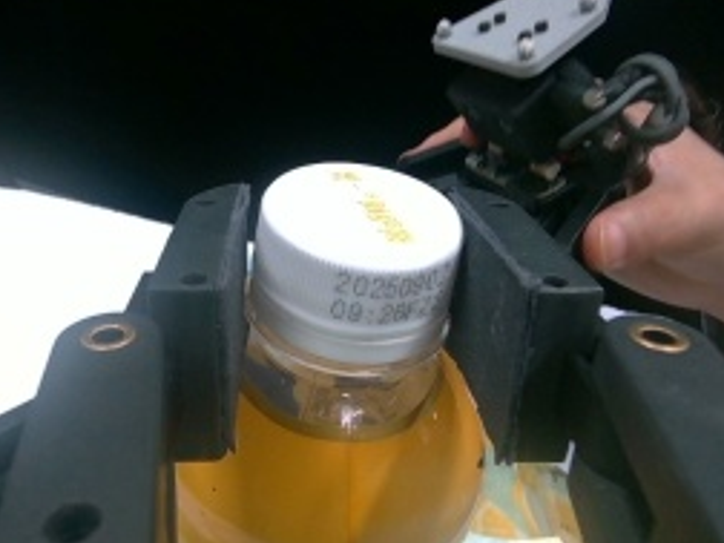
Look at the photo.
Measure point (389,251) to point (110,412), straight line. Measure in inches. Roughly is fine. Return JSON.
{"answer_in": 2}
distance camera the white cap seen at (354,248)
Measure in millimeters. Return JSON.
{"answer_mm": 89}
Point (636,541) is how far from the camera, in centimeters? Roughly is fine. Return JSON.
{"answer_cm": 7}
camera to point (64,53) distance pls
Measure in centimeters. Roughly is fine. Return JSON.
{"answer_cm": 111}
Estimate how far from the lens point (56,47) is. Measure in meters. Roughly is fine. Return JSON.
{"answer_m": 1.11}
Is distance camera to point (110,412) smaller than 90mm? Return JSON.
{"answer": true}
